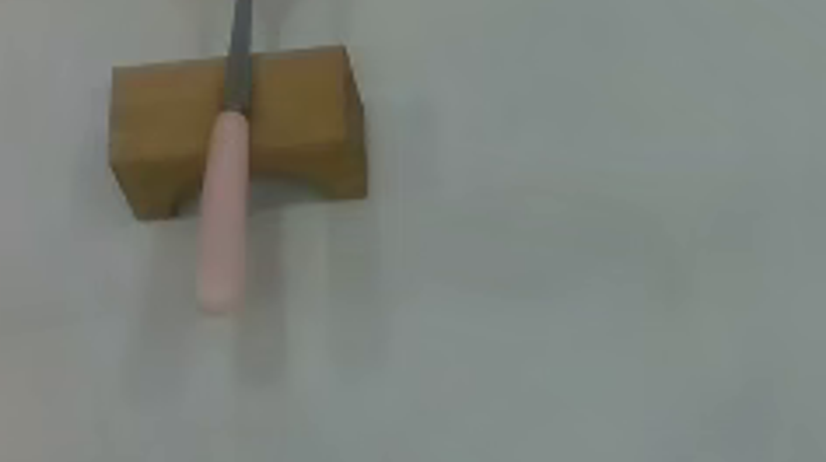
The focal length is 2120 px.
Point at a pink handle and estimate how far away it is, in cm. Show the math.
Pixel: (218, 278)
Edges: (218, 313), (228, 114)
Size in pixels = sqrt((228 - 218)^2 + (313 - 114)^2) = 199 px
Physical size ≈ 4.8 cm
Depth = focal length * physical size / size in pixels = 2120 * 4.8 / 199 = 51.1 cm
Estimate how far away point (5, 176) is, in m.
0.530
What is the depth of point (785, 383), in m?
0.486
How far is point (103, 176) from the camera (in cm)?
52.8
